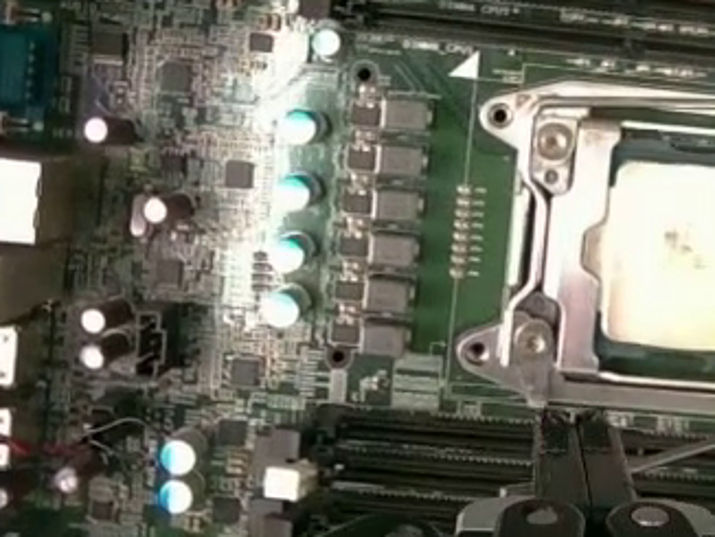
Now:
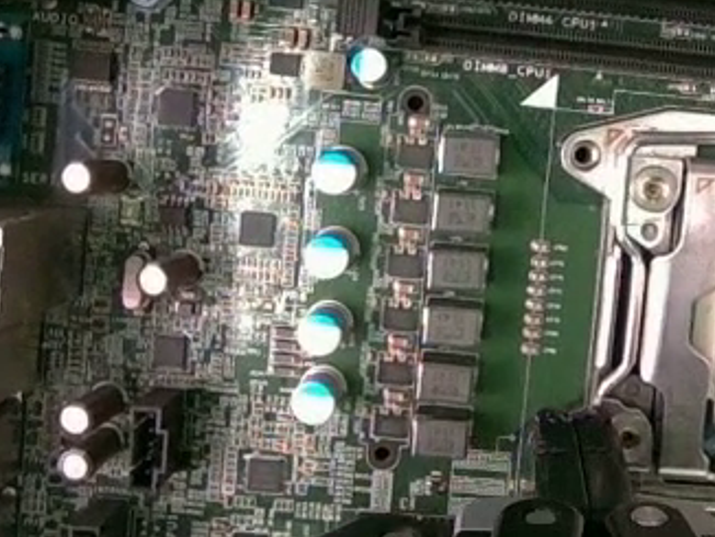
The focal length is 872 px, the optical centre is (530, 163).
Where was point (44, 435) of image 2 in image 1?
[69, 338]
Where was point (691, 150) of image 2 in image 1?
[585, 111]
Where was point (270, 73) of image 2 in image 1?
[249, 49]
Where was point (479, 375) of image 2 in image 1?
[415, 292]
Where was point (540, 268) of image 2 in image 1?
[465, 207]
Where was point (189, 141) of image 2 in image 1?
[185, 104]
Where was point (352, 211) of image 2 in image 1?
[313, 160]
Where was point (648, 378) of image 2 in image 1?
[550, 294]
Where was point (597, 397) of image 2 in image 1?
[509, 310]
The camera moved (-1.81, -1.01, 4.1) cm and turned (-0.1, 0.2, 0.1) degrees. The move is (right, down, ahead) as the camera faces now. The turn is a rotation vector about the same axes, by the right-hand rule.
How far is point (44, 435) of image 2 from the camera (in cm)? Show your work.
Match in image 1: (69, 338)
Lens distortion: small
Corrected for the turn = (69, 338) rotated by (0.1, -0.2, -0.1) degrees = (66, 338)
Shift in y = 338 - 435 = -97 px
Pixels from centre = 338 - 163 = 175 px
Depth = (focal length × move down - pixels from centre × move ahead) / shift = (872 × (-1.01) - 175 × 4.1) / (-97) = (-880.72 - 717.5) / (-97) = -1598.22 / (-97) = 16.5 cm
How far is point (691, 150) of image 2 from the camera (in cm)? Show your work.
Match in image 1: (585, 111)
Lens distortion: small
Corrected for the turn = (585, 111) rotated by (0.1, -0.2, -0.1) degrees = (582, 109)
Shift in x = 582 - 691 = -109 px
Pixels from centre = 582 - 530 = 52 px
Depth = (focal length × move right - pixels from centre × move ahead) / shift = (872 × (-1.81) - 52 × 4.1) / (-109) = (-1578.32 - 213.2) / (-109) = -1791.52 / (-109) = 16.4 cm
